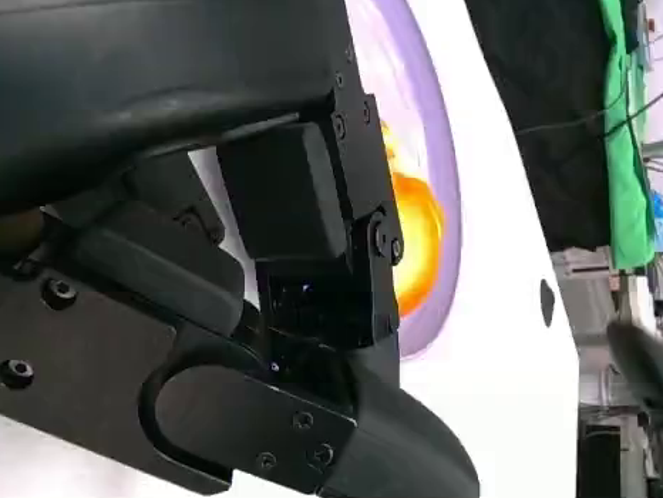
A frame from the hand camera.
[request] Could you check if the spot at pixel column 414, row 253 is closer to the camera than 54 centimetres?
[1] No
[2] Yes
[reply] 2
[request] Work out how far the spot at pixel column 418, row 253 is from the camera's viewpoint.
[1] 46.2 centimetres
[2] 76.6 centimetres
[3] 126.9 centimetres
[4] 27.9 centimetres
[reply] 4
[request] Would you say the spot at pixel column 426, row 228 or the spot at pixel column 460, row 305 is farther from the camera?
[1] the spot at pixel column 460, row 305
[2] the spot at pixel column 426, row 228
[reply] 1
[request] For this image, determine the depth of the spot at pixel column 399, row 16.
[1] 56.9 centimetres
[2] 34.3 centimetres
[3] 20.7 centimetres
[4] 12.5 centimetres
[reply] 2
